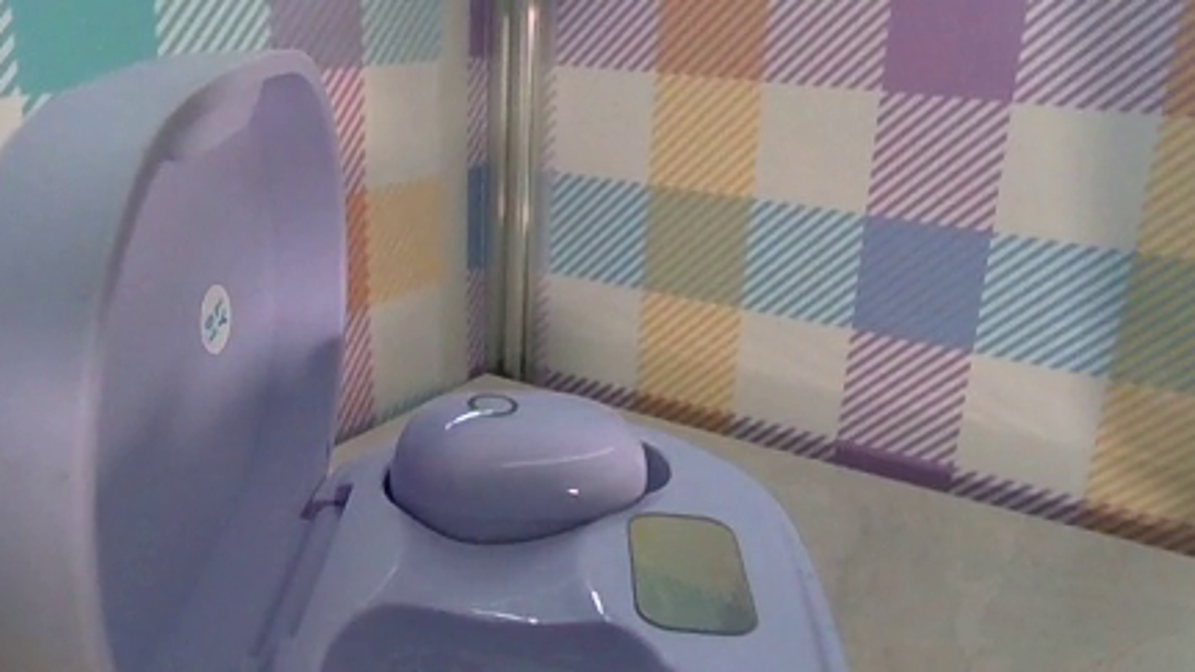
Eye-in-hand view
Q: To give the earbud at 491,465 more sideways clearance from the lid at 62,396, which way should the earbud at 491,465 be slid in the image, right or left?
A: right
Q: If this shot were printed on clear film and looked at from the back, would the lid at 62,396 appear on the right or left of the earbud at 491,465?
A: right
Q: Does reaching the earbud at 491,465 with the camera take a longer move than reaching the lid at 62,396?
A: yes
